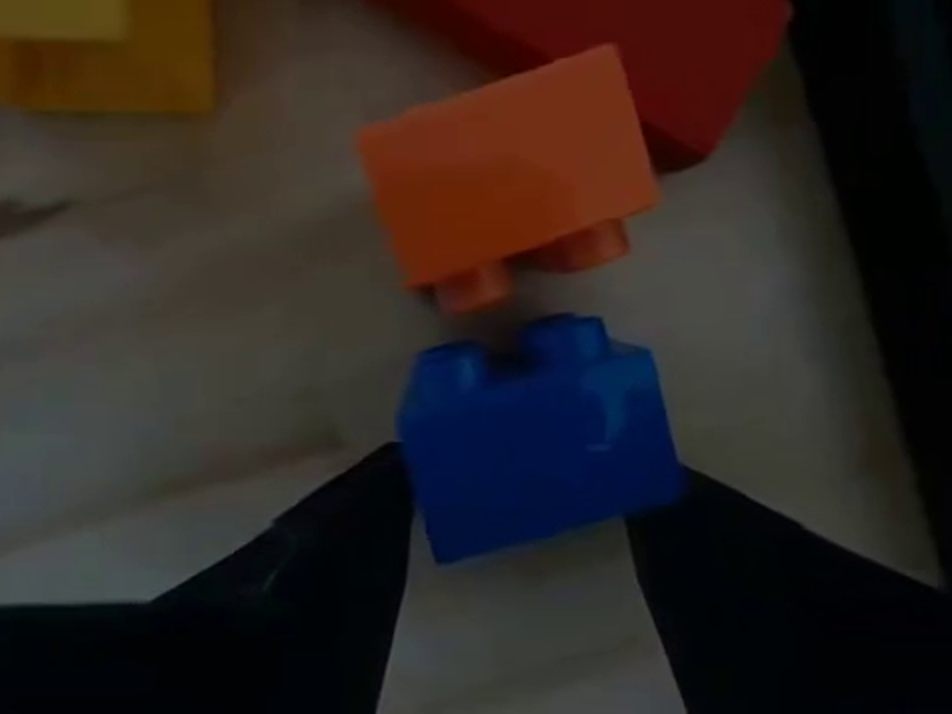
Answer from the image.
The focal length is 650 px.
Could you work out the full three-part move from my fingertips to the dark frame rail at (x=939, y=295)?
1. right 2.4 inches, then down 1.2 inches, then back 0.1 inches
2. right 2.4 inches, then up 1.2 inches, then back 0.1 inches
3. left 2.4 inches, then down 1.2 inches, then back 0.1 inches
4. left 2.4 inches, then up 1.2 inches, then back 0.1 inches
Answer: 2
Find the distance between the orange block at (x=509, y=171) and the camera.
1. 7.2 inches
2. 1.9 inches
3. 4.6 inches
4. 2.9 inches
Answer: 4
How much do I need to move up or down, in my own frame, to center the gripper on the red block at (x=685, y=71)?
1. down 2.4 inches
2. up 2.4 inches
Answer: 2
Out of the yellow block at (x=49, y=41) and the small blue block at (x=539, y=453), which is closer to the end effector?
1. the small blue block
2. the yellow block
Answer: 1
Is the gripper currently to the right of the red block at (x=685, y=71), so that it must move left?
1. Yes
2. No
Answer: 2
How far left or right of the fingertips is the orange block at (x=509, y=171)?
Answer: left 0.2 inches
